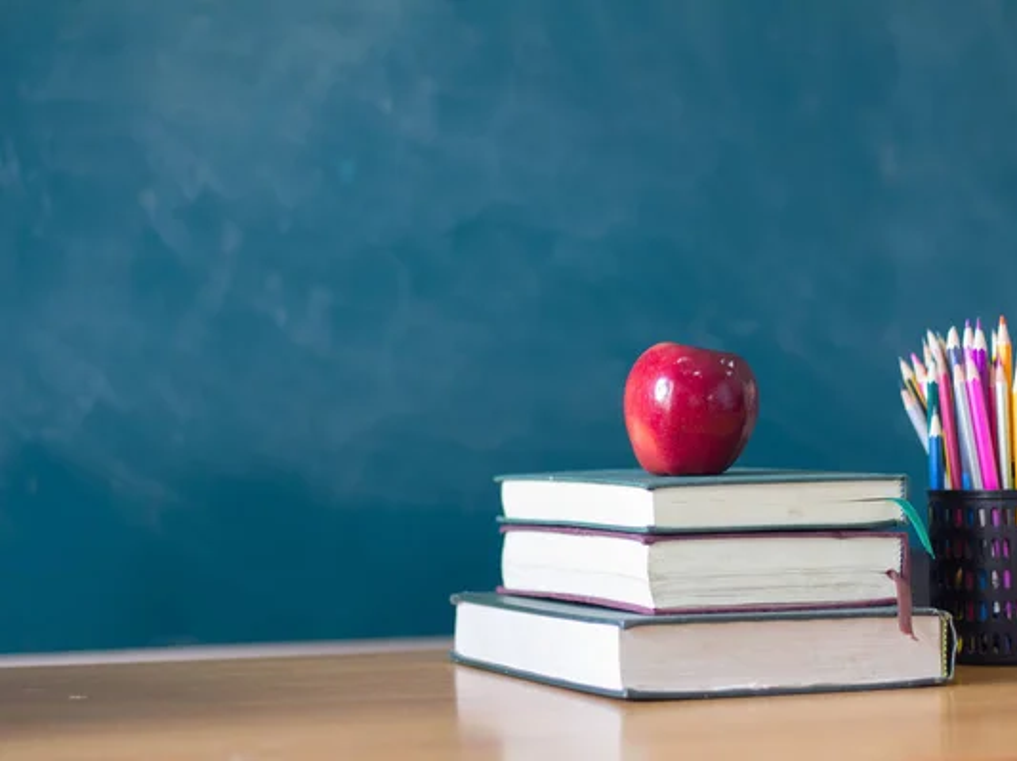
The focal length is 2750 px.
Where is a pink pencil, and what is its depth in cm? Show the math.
Position in the image: (947, 416)
Endpoints: (932, 334), (958, 489)
Span in the image = sqrt((958 - 932)**2 + (489 - 334)**2) = 157 px
Actual span ~ 9.2 cm
Distance = focal length * actual span / span in the image = 2750 * 9.2 / 157 = 161.1 cm
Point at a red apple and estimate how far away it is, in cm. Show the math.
Position in the image: (689, 409)
Endpoints: (628, 439), (754, 376)
Span in the image = sqrt((754 - 628)**2 + (439 - 376)**2) = 141 px
Actual span ~ 8.0 cm
Distance = focal length * actual span / span in the image = 2750 * 8.0 / 141 = 156.0 cm
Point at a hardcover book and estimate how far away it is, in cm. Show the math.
Position in the image: (699, 647)
Endpoints: (455, 639), (951, 655)
Span in the image = sqrt((951 - 455)**2 + (655 - 639)**2) = 496 px
Actual span ~ 26.7 cm
Distance = focal length * actual span / span in the image = 2750 * 26.7 / 496 = 148.0 cm
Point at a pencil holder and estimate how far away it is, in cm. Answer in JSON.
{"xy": [1010, 573], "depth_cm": 157.3}
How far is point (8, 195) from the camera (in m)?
1.683
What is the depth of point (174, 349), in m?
1.712
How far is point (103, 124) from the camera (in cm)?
169.6
